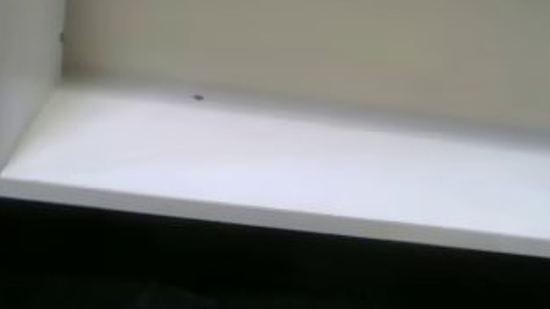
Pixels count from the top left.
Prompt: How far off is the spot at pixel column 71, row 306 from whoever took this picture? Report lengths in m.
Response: 0.34

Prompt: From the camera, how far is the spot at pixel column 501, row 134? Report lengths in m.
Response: 0.56

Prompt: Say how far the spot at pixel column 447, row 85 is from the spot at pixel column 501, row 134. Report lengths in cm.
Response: 7

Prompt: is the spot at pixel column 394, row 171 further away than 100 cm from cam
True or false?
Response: false

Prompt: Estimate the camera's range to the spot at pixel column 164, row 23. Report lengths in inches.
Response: 20

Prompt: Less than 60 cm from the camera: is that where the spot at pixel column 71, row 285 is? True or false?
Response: true

